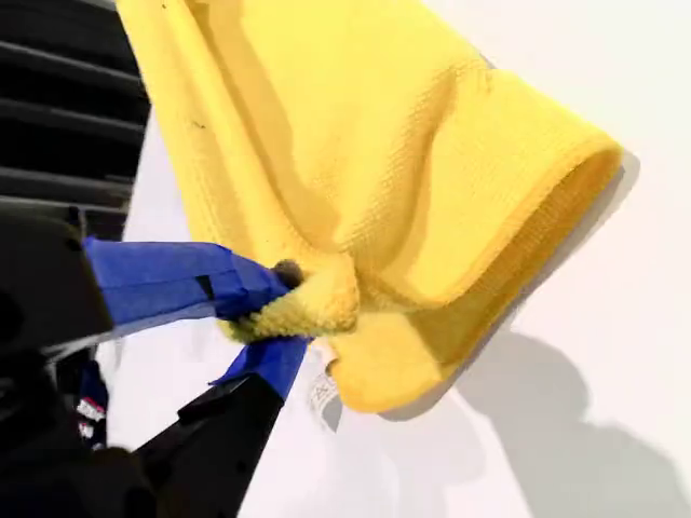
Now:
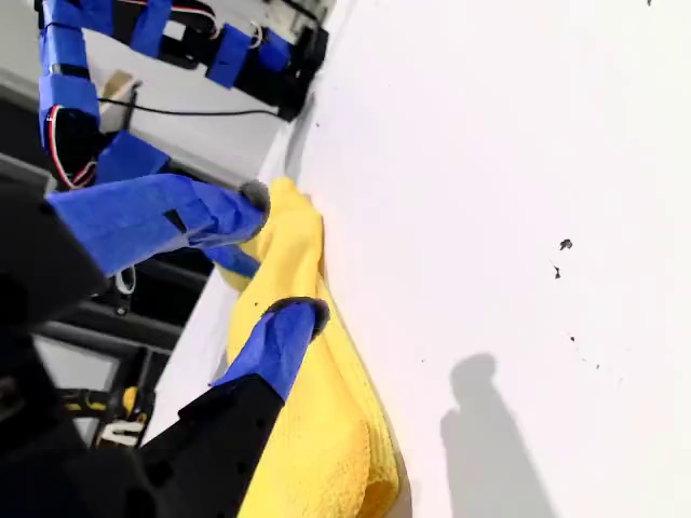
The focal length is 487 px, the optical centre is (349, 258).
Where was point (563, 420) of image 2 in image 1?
out of view
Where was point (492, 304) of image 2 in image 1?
[650, 79]
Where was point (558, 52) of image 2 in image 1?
out of view
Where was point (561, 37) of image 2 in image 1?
out of view
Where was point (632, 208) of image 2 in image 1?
out of view
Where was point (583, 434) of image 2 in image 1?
out of view
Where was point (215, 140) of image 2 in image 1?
out of view
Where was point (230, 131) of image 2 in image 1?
out of view
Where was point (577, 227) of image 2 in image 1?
out of view
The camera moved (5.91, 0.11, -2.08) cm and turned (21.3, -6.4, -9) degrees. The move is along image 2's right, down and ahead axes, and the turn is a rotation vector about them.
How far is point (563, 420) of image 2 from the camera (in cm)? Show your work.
In image 1: out of view, so can't triangulate
Depth ≈ 12.0 cm
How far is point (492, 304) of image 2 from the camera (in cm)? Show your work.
In image 1: (650, 79)
Lens distortion: small
Corrected for the turn = (650, 79) rotated by (-21.3, 6.4, 9) degrees = (725, 315)
Shift in x = 725 − 492 = 233 px
Pixels from centre = 725 − 349 = 376 px
Depth = (focal length × move right − pixels from centre × move ahead) / shift = (487 × 5.91 − 376 × (-2.08)) / 233 = (2878.17 − (-782.08)) / 233 = 3660.25 / 233 = 15.7 cm
